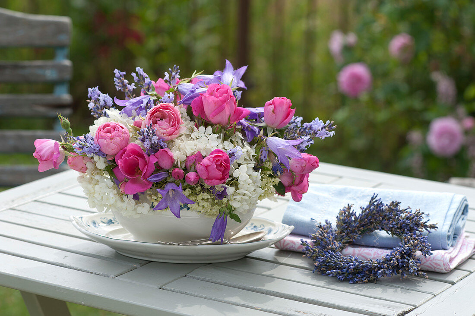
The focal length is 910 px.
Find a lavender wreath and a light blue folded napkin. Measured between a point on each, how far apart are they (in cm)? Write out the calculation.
Lavender wreath: at (362, 226), depth ~ 108.8 cm
Light blue folded napkin: at (360, 197), depth ~ 119.9 cm
Offset across the image ~ 3.4 cm
Depth offset = 119.9 - 108.8 = 11.1 cm
Straight-line distance = sqrt(offset across the image**2 + depth offset**2) = sqrt(3.4**2 + 11.1**2) = 11.6 cm
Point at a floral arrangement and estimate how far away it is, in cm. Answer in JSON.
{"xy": [188, 148], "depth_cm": 98.1}
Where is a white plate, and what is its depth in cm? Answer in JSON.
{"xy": [171, 253], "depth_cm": 103.3}
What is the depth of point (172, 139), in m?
0.987
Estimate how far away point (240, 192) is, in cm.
99.1
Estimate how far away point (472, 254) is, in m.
1.122
